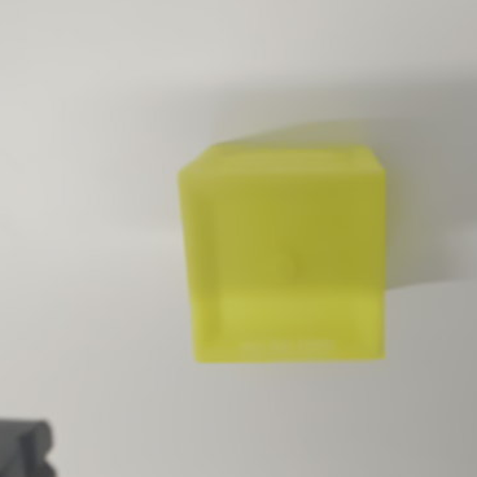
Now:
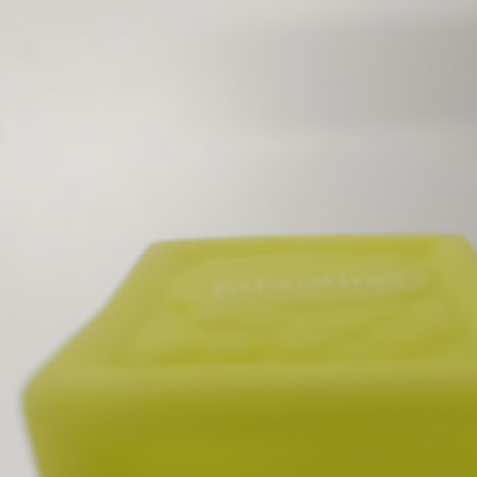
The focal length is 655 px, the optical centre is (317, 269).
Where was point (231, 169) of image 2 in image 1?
[146, 212]
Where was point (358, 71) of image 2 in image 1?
[350, 58]
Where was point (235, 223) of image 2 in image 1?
[154, 296]
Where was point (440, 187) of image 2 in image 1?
out of view
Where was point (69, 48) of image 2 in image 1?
out of view
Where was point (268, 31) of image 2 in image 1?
out of view
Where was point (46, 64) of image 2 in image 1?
out of view
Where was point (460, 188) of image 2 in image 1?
out of view
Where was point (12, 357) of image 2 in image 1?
out of view
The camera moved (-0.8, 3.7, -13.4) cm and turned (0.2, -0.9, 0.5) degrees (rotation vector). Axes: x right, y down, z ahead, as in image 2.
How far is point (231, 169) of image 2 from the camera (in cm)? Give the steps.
Match in image 1: (146, 212)
Lens distortion: small
Corrected for the turn = (146, 212) rotated by (-0.2, 0.9, -0.5) degrees = (157, 216)
Disparity in x = 157 - 231 = -74 px
Pixels from centre = 157 - 317 = -160 px
Depth = (focal length * move right - pixels from centre * move ahead) / disparity = (655 * (-0.8) - (-160) * (-13.4)) / (-74) = (-524 - 2144) / (-74) = -2668 / (-74) = 36.1 cm
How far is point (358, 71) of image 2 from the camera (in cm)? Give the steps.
Match in image 1: (350, 58)
Lens distortion: small
Corrected for the turn = (350, 58) rotated by (-0.2, 0.9, -0.5) degrees = (358, 60)
Disparity in y = 60 - 71 = -11 px
Pixels from centre = 60 - 269 = -209 px
Depth = (focal length * move down - pixels from centre * move ahead) / disparity = (655 * 3.7 - (-209) * (-13.4)) / (-11) = (2423.5 - 2800.6) / (-11) = -377.1 / (-11) = 34.3 cm
